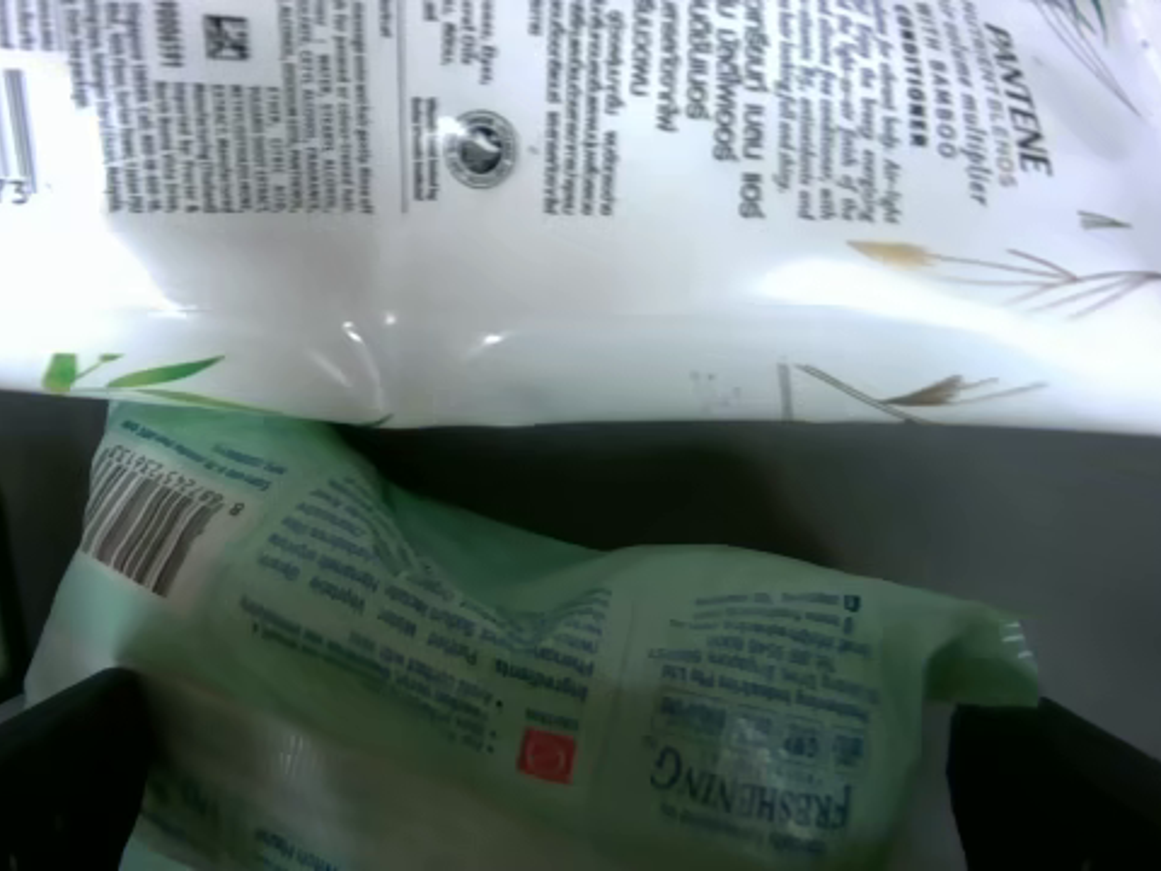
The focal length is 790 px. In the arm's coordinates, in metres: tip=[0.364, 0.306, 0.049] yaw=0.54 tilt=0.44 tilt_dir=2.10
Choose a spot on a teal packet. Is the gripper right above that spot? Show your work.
Teal packet: at (455, 693)
Going straight down, the gripper lands at: (529, 715)
Gap right in the image ≈ -0.008 m
Gap up in the image ≈ 0.006 m
Image right, in the arm's axes = (cos(yaw), sin(yaw)) = (cos(0.54), sin(0.54)) = (0.858, 0.514)
Image up, in the arm's axes = (-sin(yaw), cos(yaw)) = (-0.514, 0.858)
Move = gap right × image right + gap up × image up = -0.008 × (0.858, 0.514) + 0.006 × (-0.514, 0.858) = (-0.010, 0.001) m
New position = tip + move = (0.364, 0.306) + (-0.010, 0.001) = (0.354, 0.307) m
Distance to move = √((-0.010)² + 0.001²) = 0.010 m
Lined up (within 0.02 m)? 0.010 < 0.02, so yes
